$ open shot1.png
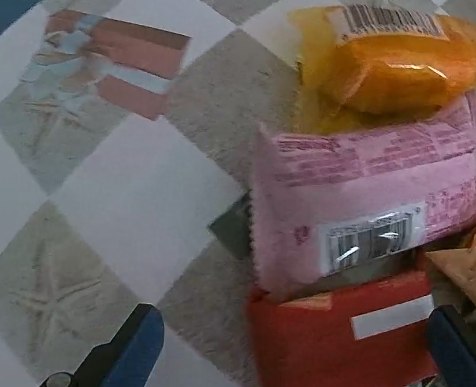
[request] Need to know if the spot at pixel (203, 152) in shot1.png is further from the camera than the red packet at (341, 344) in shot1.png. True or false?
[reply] True
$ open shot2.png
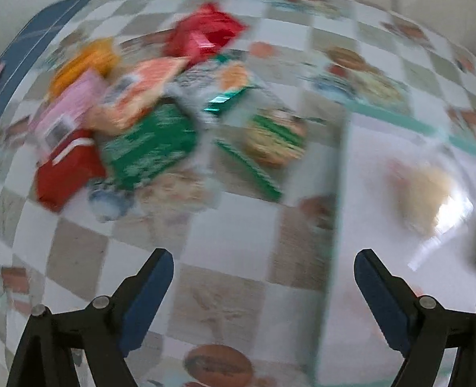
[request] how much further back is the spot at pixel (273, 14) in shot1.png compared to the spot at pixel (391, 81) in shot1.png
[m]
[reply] 0.047 metres
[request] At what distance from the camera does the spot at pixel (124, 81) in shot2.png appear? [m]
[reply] 0.183 metres
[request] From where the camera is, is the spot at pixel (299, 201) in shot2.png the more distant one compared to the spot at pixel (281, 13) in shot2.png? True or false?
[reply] False
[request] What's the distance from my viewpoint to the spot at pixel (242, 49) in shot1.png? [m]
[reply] 0.164 metres
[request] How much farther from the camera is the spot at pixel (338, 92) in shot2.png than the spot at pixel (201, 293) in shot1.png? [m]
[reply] 0.090 metres
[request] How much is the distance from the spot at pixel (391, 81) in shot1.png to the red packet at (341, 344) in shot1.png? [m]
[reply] 0.100 metres
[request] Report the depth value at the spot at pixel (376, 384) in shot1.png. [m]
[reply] 0.100 metres
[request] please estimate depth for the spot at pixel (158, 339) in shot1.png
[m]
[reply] 0.110 metres
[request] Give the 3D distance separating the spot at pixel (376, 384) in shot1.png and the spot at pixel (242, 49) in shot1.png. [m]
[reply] 0.156 metres
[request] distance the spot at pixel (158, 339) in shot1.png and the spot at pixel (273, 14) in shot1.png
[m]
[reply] 0.163 metres
